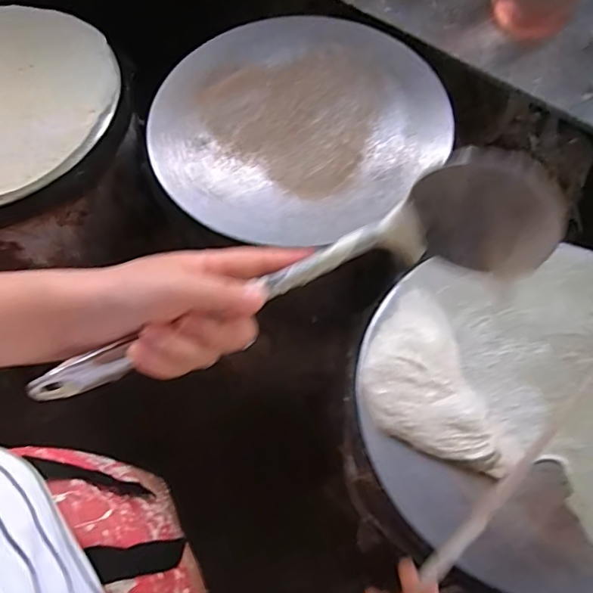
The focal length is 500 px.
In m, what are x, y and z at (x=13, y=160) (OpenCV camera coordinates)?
(-0.353, -0.169, 0.629)

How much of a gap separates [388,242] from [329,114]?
34.8 cm

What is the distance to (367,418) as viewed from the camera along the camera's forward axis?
0.512 metres

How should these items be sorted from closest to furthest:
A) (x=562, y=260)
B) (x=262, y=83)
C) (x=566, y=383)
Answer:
(x=566, y=383), (x=562, y=260), (x=262, y=83)

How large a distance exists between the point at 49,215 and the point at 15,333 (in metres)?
0.392

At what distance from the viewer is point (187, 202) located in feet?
1.936

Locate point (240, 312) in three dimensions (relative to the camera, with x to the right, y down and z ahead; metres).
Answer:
(-0.034, 0.009, 0.302)

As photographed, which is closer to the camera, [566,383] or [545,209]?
[545,209]

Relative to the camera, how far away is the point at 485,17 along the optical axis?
699mm

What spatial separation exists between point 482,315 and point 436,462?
16.7 cm

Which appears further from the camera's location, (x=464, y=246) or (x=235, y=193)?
(x=235, y=193)

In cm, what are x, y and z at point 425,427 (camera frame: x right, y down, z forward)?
(12.5, 12.8, 49.0)

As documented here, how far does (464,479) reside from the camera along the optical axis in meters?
0.479

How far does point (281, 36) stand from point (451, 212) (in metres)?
0.480

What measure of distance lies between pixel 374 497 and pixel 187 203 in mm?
381

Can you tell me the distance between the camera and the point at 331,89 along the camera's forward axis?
641mm

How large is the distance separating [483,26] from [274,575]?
113.5 cm

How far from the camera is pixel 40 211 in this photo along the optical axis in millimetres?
636

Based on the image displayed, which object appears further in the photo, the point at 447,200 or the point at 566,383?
the point at 566,383

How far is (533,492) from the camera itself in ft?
1.555

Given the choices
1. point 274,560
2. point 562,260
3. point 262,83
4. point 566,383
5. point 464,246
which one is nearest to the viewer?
point 464,246

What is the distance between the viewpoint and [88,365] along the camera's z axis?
0.994ft

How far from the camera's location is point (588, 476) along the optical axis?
47.9 cm
